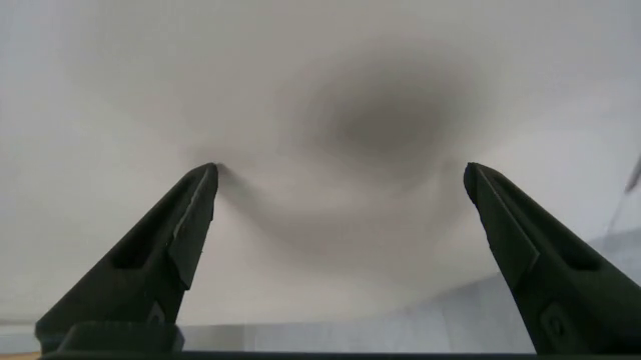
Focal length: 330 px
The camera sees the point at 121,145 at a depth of 13 cm.
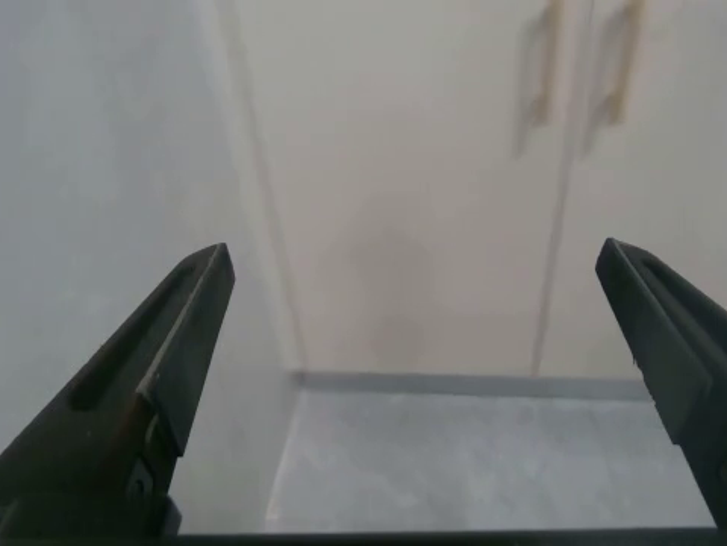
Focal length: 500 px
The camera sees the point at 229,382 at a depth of 69 cm.
